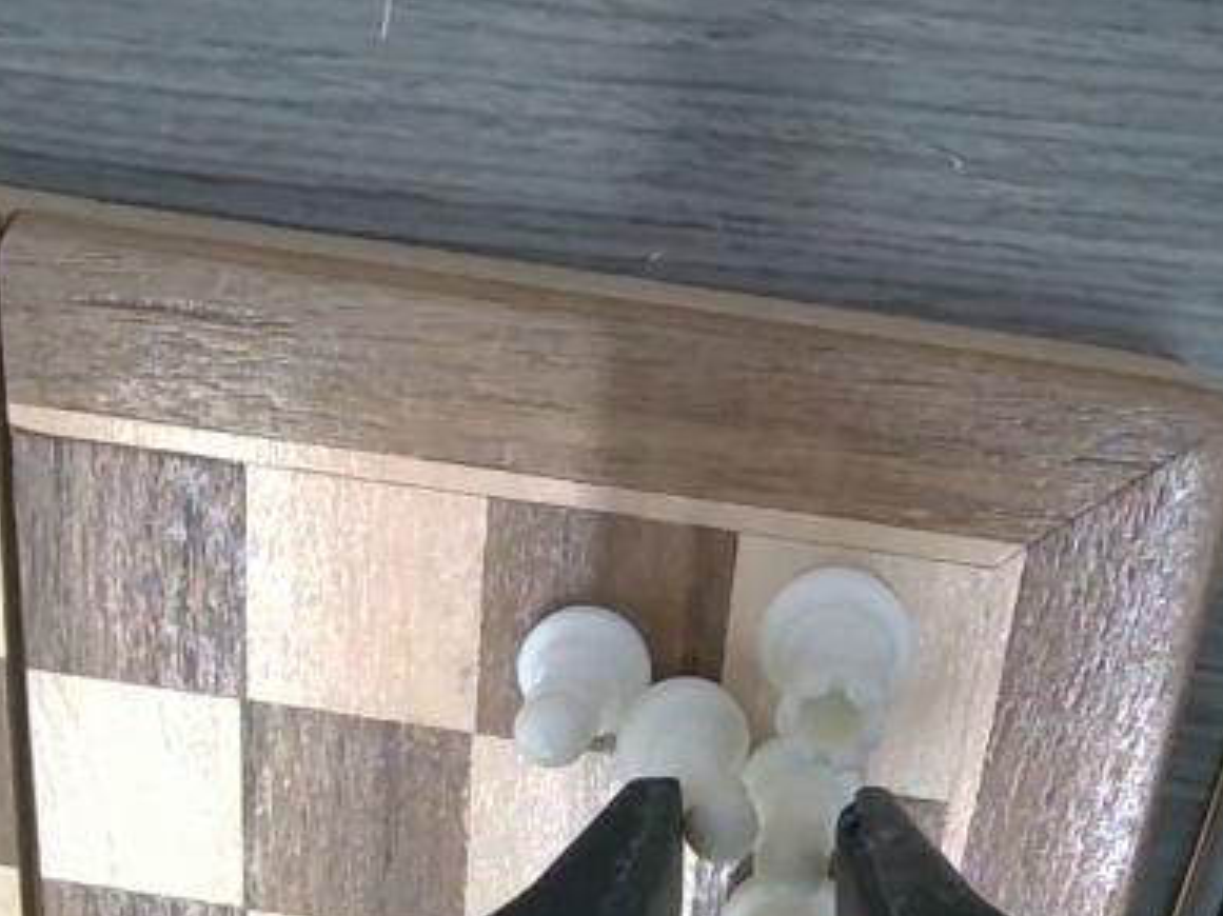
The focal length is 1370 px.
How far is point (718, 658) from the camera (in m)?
0.165
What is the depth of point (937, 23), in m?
0.162
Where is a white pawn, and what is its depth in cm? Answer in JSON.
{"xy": [583, 668], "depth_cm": 16.0}
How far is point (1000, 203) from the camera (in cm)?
16.9
